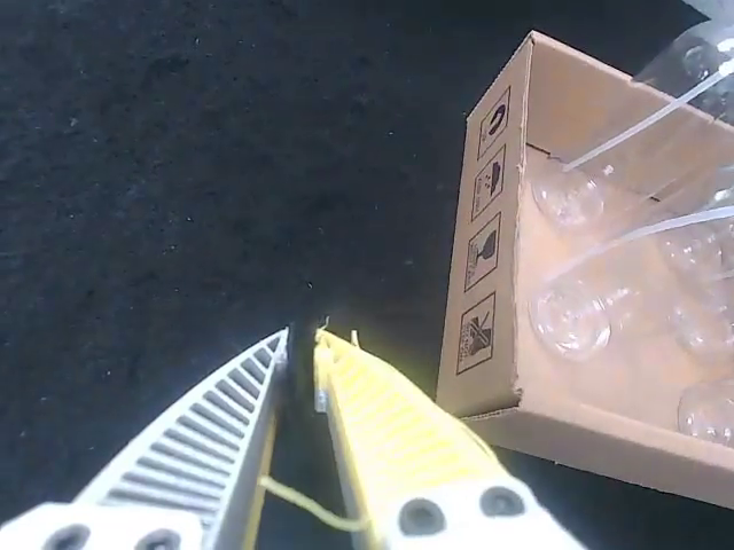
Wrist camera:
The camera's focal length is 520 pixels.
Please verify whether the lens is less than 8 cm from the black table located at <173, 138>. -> no
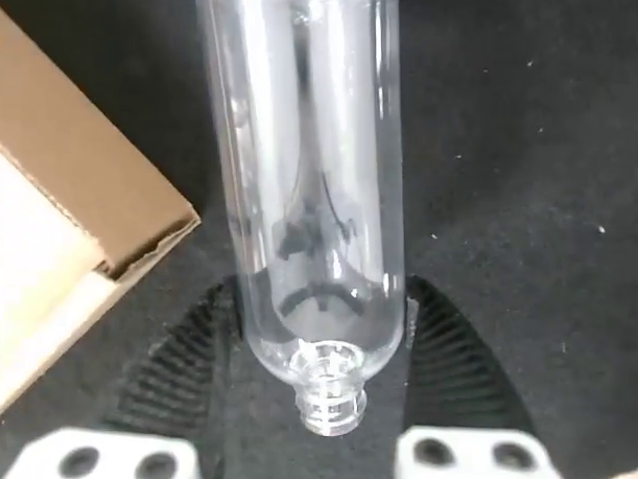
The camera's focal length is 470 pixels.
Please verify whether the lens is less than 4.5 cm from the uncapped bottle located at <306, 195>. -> no
